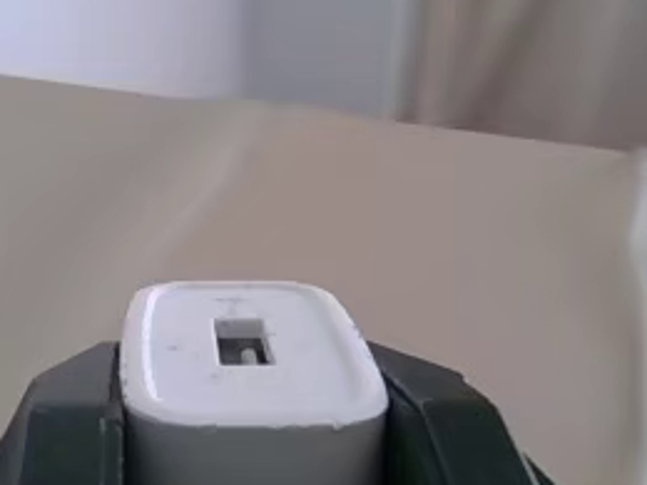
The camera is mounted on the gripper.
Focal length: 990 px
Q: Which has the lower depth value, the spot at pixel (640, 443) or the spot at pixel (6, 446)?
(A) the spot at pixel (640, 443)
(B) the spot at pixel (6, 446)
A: (B) the spot at pixel (6, 446)
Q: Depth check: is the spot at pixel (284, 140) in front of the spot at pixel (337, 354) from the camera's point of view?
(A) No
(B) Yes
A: (A) No
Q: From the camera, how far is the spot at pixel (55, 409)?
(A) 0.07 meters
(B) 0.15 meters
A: (A) 0.07 meters
